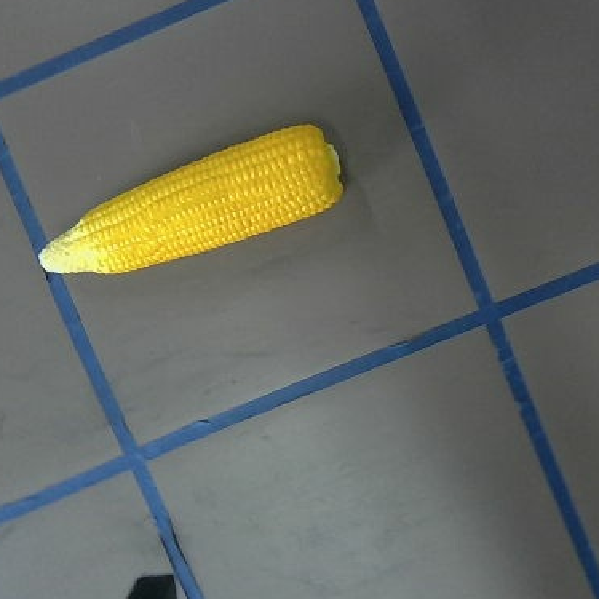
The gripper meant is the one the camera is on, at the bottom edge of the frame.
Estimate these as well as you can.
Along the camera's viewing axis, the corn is 41 centimeters out.
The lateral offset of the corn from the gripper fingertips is 9 centimeters to the left.
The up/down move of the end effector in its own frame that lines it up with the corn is 10 centimeters up.
